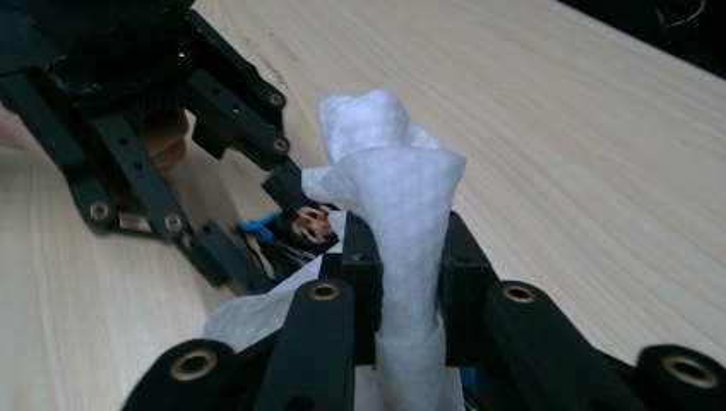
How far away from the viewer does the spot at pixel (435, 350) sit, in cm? I'd say 7.7 cm.
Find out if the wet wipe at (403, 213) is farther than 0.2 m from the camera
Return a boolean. False
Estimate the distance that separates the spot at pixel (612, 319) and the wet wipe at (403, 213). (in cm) It's about 16.6 cm.
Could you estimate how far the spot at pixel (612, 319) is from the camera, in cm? Looks like 18.5 cm.
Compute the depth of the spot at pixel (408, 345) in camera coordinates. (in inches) Around 3.0 in.
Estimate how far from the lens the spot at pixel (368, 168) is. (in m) Roughly 0.086 m from the viewpoint.
